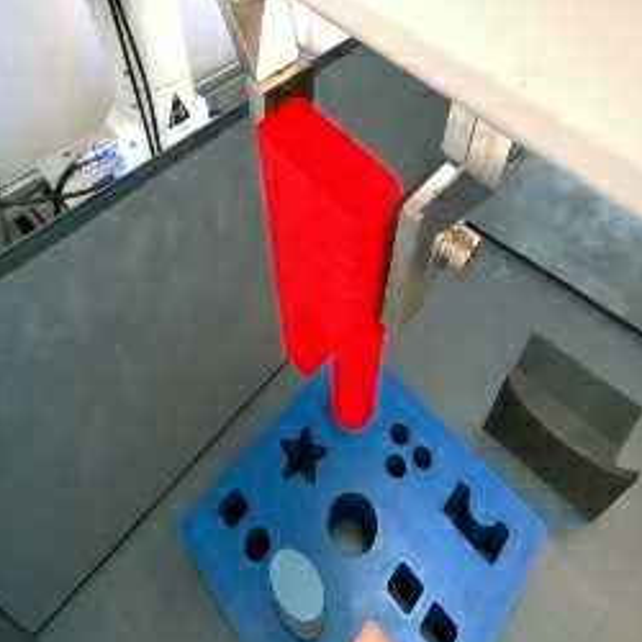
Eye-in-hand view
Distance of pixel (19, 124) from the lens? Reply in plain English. Pixel (19, 124) appears at a camera distance of 28.1 inches.
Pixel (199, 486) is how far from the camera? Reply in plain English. The distance between the camera and pixel (199, 486) comes out to 16.2 inches.
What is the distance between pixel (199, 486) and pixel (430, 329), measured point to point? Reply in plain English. The distance separating pixel (199, 486) and pixel (430, 329) is roughly 12.3 inches.
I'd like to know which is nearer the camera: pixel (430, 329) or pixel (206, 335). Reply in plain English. Of pixel (430, 329) and pixel (206, 335), nearest the camera position is pixel (206, 335).
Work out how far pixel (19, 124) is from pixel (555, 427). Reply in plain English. The segment joining pixel (19, 124) and pixel (555, 427) has a length of 36.2 inches.
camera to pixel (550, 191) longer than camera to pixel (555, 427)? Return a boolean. True
